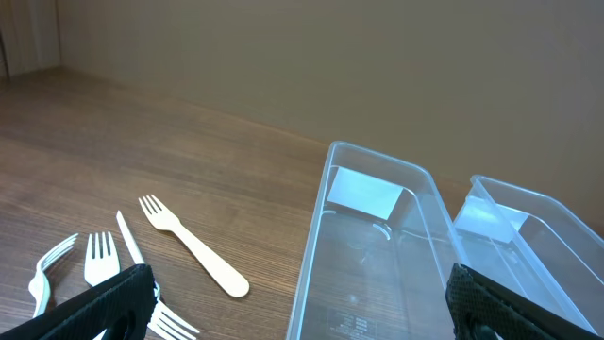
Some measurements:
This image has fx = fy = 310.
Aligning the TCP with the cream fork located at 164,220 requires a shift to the left.
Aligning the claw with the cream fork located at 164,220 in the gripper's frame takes 15cm to the left and 12cm down.
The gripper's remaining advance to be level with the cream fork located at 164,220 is 20cm.
